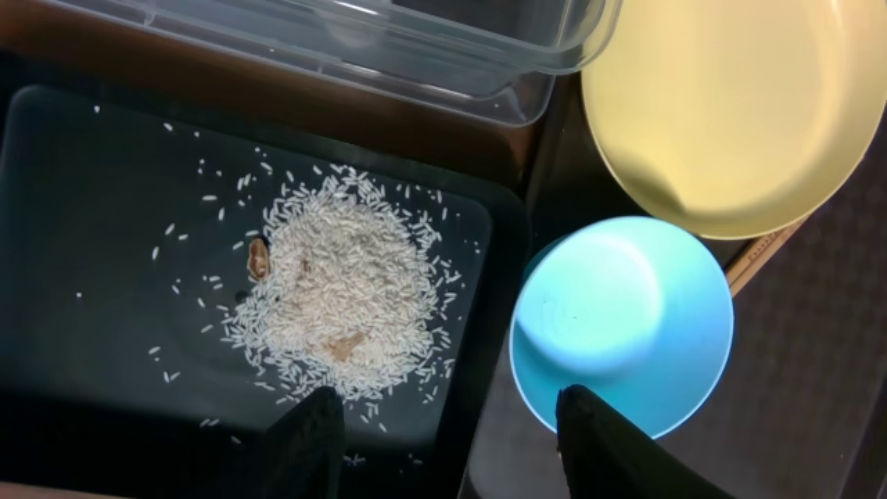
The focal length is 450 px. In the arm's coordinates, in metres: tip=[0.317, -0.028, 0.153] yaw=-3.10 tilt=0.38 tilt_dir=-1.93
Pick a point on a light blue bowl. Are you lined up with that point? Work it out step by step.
Light blue bowl: pixel (624, 316)
Going straight down, the gripper lands at: (401, 281)
Error right in the picture ≈ 0.133 m
Error up in the picture ≈ -0.025 m
Picture right, in the arm's axes = (cos(yaw), sin(yaw)) = (cos(-3.10), sin(-3.10)) = (-0.999, -0.042)
Picture up, in the arm's axes = (-sin(yaw), cos(yaw)) = (0.042, -0.999)
Move = error right × picture right + error up × picture up = 0.133 × (-0.999, -0.042) + (-0.025) × (0.042, -0.999) = (-0.134, 0.019) m
Goal = tip + move = (0.317, -0.028) + (-0.134, 0.019) = (0.183, -0.009) m
Length of the move = √((-0.134)² + 0.019²) = 0.135 m
Lined up (within 0.02 m)? 0.135 ≥ 0.02, so no
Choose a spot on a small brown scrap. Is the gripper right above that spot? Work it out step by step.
Small brown scrap: pixel (259, 264)
Going straight down, the gripper lands at: (401, 281)
Error right in the picture ≈ -0.076 m
Error up in the picture ≈ 0.009 m
Picture right, in the arm's axes = (cos(yaw), sin(yaw)) = (cos(-3.10), sin(-3.10)) = (-0.999, -0.042)
Picture up, in the arm's axes = (-sin(yaw), cos(yaw)) = (0.042, -0.999)
Move = error right × picture right + error up × picture up = -0.076 × (-0.999, -0.042) + 0.009 × (0.042, -0.999) = (0.076, -0.006) m
Goal = tip + move = (0.317, -0.028) + (0.076, -0.006) = (0.393, -0.034) m
Length of the move = √(0.076² + (-0.006)²) = 0.076 m
Lined up (within 0.02 m)? 0.076 ≥ 0.02, so no
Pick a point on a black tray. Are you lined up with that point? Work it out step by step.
Black tray: pixel (100, 179)
Going straight down, the gripper lands at: (401, 281)
Error right in the picture ≈ -0.152 m
Error up in the picture ≈ 0.053 m
Picture right, in the arm's axes = (cos(yaw), sin(yaw)) = (cos(-3.10), sin(-3.10)) = (-0.999, -0.042)
Picture up, in the arm's axes = (-sin(yaw), cos(yaw)) = (0.042, -0.999)
Move = error right × picture right + error up × picture up = -0.152 × (-0.999, -0.042) + 0.053 × (0.042, -0.999) = (0.154, -0.047) m
Goal = tip + move = (0.317, -0.028) + (0.154, -0.047) = (0.471, -0.075) m
Length of the move = √(0.154² + (-0.047)²) = 0.161 m
Lined up (within 0.02 m)? 0.161 ≥ 0.02, so no
